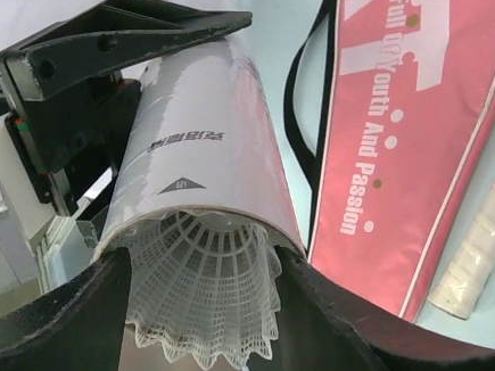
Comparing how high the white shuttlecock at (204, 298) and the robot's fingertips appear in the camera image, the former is lower.
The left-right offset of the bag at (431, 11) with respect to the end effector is 199mm right.
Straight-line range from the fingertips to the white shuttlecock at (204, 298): 20mm.
